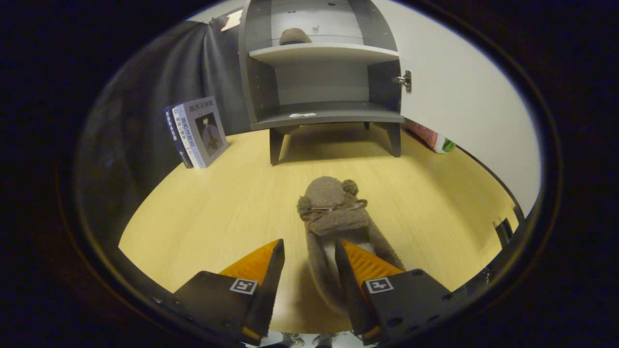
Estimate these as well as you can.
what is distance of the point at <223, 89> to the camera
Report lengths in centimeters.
62.5 centimeters
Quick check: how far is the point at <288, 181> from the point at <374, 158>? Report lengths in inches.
9.0 inches
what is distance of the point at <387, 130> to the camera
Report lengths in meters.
0.344 meters
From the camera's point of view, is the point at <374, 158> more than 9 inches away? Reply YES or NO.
YES
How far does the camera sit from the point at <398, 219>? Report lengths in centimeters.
23.2 centimeters
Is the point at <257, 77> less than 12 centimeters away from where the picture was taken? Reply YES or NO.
NO
